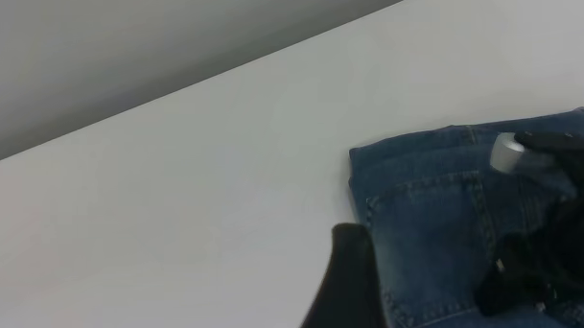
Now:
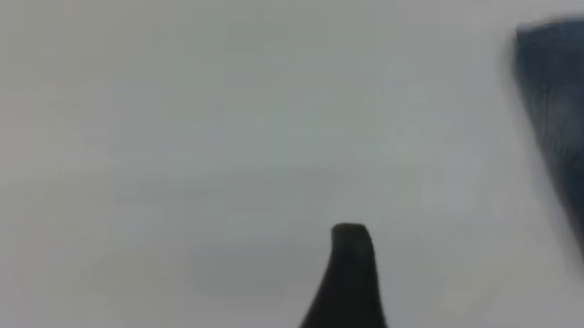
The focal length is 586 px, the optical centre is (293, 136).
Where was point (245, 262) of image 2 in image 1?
out of view
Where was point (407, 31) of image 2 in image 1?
[290, 232]
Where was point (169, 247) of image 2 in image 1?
out of view
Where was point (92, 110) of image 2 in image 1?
out of view
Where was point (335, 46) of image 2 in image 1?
[223, 281]
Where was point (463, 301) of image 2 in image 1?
out of view
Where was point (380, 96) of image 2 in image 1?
out of view
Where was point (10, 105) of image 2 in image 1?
out of view
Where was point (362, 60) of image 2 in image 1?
[258, 290]
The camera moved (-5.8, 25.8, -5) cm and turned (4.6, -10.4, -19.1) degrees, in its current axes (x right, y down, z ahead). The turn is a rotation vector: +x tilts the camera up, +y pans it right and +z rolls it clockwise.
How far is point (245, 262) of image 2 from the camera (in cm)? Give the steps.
Same point in image 1: out of view, so can't triangulate
Depth: about 45.7 cm
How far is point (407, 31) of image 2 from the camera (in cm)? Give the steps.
Same point in image 1: (290, 232)
Lens distortion: small
Without the rotation = (290, 232) rotated by (-4.6, 10.4, 19.1) degrees = (356, 293)
Shift in y = 293 - 31 = 262 px
Pixels from centre = 293 - 136 = 157 px
Depth = (focal length * move down - pixels from centre * move ahead) / shift = (586 * 25.8 - 157 * (-5)) / 262 = (15118.8 - (-785)) / 262 = 15903.8 / 262 = 60.7 cm
